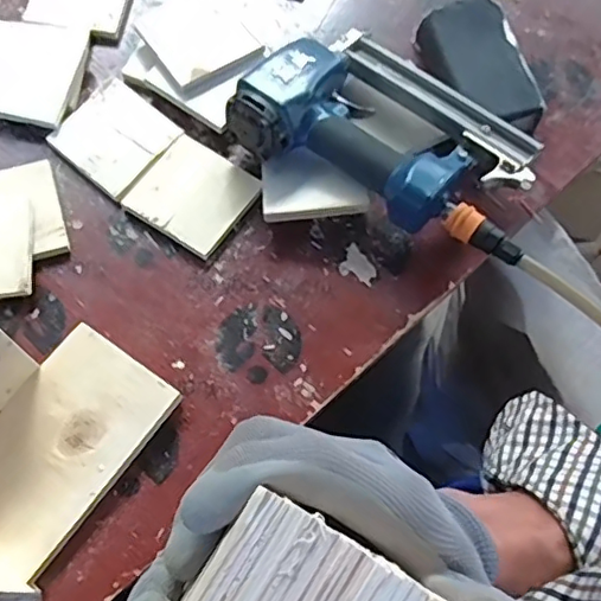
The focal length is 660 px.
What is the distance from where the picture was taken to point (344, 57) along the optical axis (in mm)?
617

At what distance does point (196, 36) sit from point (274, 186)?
0.538 ft

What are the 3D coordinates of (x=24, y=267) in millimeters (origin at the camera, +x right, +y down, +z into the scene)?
(-228, -24, 543)

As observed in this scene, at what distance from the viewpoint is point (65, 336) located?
540 millimetres

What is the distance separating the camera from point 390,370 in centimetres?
122.5

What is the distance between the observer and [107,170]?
1.957ft

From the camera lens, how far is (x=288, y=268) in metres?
0.579

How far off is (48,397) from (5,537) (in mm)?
107

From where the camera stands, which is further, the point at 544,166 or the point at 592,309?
the point at 544,166

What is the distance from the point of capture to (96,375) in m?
0.510

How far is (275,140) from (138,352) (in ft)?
0.689

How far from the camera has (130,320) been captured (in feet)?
1.795

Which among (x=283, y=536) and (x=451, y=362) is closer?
(x=283, y=536)

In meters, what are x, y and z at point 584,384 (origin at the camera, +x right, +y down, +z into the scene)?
(0.290, 0.090, 0.680)

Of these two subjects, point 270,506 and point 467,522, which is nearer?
point 270,506

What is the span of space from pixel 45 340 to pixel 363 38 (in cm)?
38.9

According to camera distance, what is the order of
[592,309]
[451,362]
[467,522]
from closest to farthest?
[467,522] < [592,309] < [451,362]

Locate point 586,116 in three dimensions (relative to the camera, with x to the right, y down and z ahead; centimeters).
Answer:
(27.2, -17.0, 66.6)

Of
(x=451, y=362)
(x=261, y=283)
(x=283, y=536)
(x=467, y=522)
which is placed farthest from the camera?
(x=451, y=362)

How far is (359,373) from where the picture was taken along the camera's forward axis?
0.545m

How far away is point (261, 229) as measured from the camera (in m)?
0.590

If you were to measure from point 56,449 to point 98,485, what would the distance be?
0.145 ft

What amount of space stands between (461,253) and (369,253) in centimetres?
8.0
